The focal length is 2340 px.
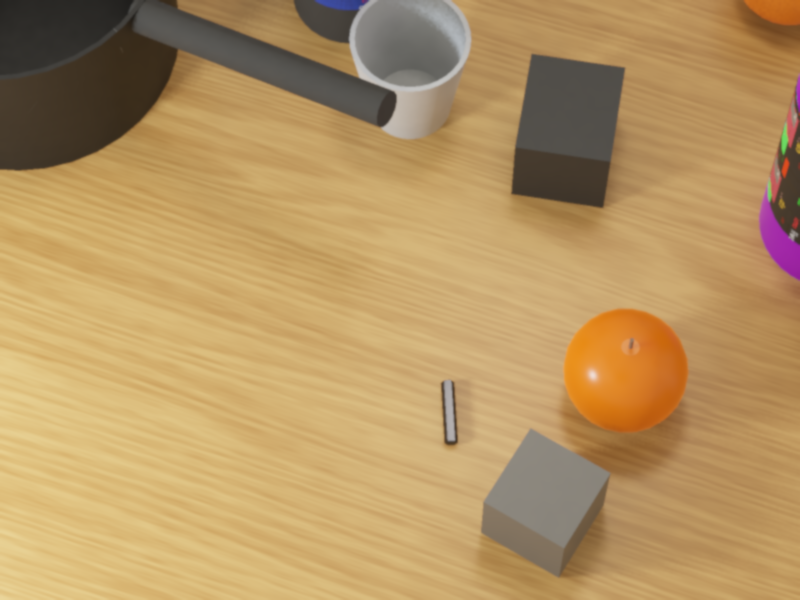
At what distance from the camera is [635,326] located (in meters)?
1.334

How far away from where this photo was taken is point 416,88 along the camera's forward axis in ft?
4.548

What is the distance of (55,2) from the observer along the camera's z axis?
149.9 cm

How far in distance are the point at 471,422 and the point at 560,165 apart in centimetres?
16.3

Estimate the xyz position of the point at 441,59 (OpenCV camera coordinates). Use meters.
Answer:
(0.026, -0.149, 1.455)

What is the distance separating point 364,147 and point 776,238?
260 millimetres

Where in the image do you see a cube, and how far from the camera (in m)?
[544, 502], 1.303 m

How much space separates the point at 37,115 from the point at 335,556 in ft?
1.036

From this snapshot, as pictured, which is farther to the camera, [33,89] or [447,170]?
[447,170]

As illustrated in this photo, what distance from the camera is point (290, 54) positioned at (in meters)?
1.333

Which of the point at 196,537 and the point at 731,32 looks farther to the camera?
the point at 731,32

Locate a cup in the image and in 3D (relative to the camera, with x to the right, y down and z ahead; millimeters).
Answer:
(412, 58), at (8, -151, 1467)

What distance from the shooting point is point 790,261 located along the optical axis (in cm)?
140.6

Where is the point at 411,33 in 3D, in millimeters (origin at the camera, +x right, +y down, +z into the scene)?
(7, -165, 1447)

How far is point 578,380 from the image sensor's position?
1336 mm

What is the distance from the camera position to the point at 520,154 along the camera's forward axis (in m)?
1.396

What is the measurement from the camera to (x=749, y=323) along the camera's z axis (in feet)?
4.611

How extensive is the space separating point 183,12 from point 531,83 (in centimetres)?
21.3

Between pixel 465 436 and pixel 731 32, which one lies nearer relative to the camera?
pixel 465 436
